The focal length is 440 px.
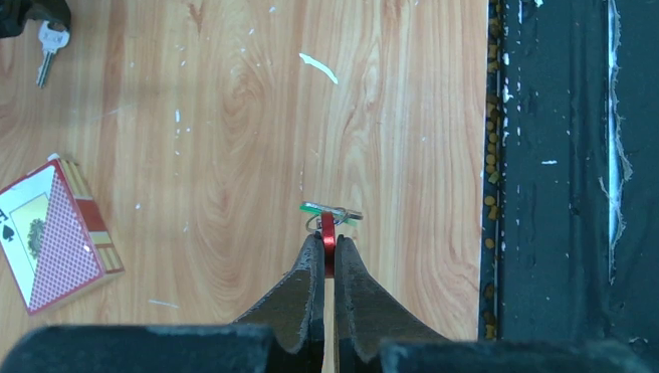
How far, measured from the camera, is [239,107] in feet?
0.999

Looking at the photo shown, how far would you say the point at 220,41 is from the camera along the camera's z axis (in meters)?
0.311

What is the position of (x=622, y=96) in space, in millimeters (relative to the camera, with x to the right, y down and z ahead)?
(180, -56, 263)

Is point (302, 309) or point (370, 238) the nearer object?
point (302, 309)

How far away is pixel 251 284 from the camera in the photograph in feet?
0.961

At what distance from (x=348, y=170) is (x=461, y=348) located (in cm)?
25.6

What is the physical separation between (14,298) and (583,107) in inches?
16.41

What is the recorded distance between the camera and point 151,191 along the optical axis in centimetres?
31.0

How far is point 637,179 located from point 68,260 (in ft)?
1.204

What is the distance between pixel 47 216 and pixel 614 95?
377mm

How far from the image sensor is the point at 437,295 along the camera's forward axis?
273mm

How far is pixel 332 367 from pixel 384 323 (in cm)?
2.0

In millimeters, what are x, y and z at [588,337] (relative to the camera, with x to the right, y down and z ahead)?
(155, 90, 255)

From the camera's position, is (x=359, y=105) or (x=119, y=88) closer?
(x=359, y=105)

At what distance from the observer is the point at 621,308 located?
9.90 inches

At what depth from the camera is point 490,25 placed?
0.925ft

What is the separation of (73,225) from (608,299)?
13.57 inches

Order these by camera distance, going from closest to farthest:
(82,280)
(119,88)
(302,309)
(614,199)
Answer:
1. (302,309)
2. (614,199)
3. (82,280)
4. (119,88)

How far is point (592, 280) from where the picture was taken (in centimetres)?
25.7

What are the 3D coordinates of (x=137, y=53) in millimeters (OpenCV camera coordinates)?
(-141, -97, 321)

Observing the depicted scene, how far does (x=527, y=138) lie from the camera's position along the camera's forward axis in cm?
27.2

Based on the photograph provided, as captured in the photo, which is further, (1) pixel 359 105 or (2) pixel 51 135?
(2) pixel 51 135

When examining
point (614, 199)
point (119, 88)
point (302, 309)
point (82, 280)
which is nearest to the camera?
point (302, 309)
